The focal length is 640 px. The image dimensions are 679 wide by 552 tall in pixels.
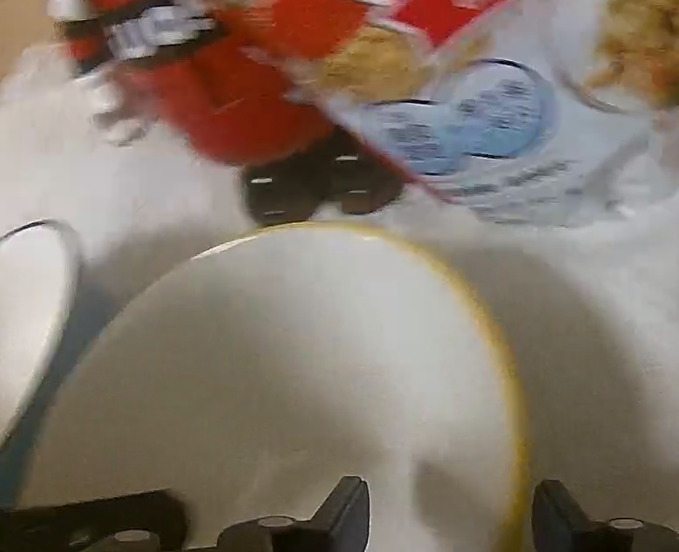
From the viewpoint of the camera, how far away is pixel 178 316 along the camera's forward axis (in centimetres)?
18.6

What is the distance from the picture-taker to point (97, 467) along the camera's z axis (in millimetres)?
183

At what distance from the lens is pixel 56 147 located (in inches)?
14.39

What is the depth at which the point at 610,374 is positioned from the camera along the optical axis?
18.8 cm

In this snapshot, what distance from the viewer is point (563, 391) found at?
0.19m

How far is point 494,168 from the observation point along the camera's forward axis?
8.18 inches

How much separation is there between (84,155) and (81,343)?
17.2 cm

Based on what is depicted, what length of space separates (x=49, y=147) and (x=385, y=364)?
11.80 inches

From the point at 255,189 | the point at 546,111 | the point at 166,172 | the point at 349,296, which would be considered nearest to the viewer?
the point at 349,296

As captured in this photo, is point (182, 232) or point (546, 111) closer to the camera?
point (546, 111)

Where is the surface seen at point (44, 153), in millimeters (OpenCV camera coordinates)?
(-183, -77, 367)

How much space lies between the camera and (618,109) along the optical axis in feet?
0.61

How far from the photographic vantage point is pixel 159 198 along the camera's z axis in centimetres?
34.8

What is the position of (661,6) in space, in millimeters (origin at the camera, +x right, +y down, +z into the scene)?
(96, -86, 172)

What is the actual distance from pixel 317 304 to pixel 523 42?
9.6cm

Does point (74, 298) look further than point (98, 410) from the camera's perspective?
Yes

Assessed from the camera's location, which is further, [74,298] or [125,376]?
[74,298]

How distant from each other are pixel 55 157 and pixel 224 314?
244 millimetres

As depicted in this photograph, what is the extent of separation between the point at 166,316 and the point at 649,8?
0.17m

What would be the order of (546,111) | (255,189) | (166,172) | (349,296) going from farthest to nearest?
(166,172) → (255,189) → (546,111) → (349,296)

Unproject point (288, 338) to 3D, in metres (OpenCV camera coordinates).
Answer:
(-0.014, 0.017, 0.178)

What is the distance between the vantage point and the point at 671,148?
199mm

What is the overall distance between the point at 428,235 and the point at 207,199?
134 mm
